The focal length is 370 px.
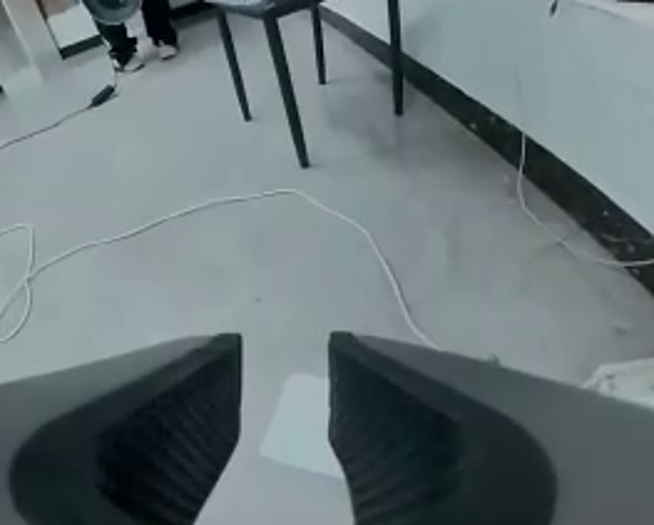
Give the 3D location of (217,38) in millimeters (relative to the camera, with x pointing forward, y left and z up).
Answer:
(1771, 606, 1235)

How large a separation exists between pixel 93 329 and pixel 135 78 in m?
1.48

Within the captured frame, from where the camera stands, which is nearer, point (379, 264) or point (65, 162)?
point (379, 264)

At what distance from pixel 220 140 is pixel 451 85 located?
0.69 metres

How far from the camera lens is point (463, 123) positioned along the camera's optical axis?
2.999ft

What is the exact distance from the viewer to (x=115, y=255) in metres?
0.80

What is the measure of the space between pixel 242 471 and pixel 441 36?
3.248 feet

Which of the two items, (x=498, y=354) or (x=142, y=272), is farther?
(x=142, y=272)

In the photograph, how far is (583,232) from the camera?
659 mm

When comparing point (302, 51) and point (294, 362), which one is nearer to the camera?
point (294, 362)

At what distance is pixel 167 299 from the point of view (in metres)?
0.71

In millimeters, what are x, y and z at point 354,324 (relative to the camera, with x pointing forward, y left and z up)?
(634, -45, -102)

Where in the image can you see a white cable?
[172,215]

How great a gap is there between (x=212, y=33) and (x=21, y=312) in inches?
75.16

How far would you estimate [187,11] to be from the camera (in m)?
2.33

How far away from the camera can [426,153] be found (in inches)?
34.62

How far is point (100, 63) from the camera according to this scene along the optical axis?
73.97 inches

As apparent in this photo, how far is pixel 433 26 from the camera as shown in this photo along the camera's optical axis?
2.702 ft
